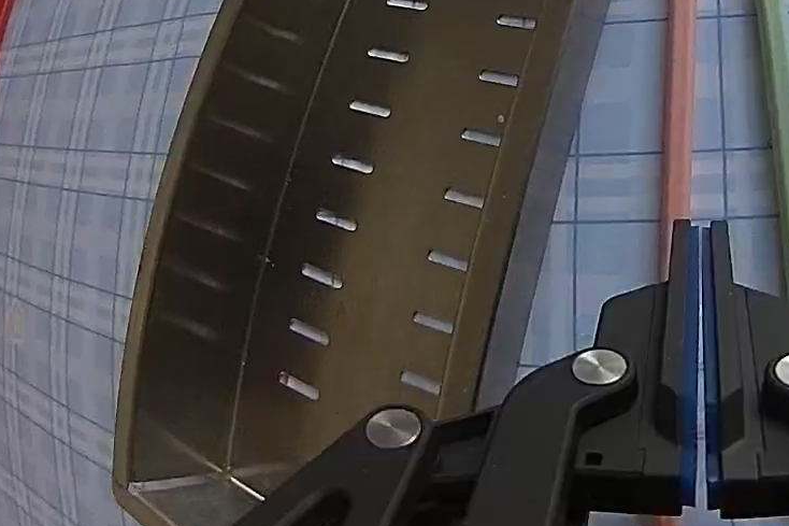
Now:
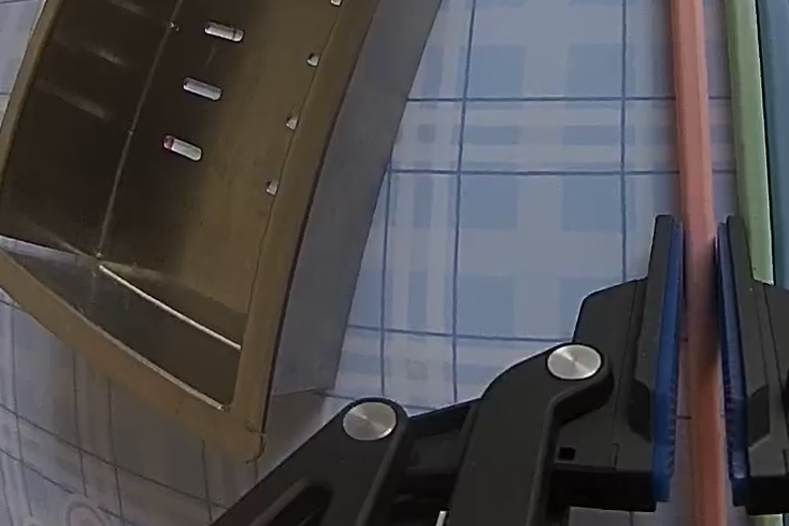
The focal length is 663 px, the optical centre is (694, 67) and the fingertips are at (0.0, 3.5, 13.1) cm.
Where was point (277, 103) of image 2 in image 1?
[389, 358]
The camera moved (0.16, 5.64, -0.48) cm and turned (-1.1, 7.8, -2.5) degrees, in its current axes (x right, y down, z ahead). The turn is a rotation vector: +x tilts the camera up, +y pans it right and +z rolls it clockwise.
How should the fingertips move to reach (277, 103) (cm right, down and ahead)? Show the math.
Same point in image 1: (389, 358)
Lens distortion: too large to triangulate
Depth ~ 13.4 cm
Right of the camera ~ -9.8 cm
Down from the camera ~ 0.9 cm
Offset = (right, down, depth) - fingertips = (-9.8, 0.9, 13.4) - (0.0, 3.5, 13.1) = (-9.8, -2.6, 0.3) cm
Would the fingertips close on that exact spot? no
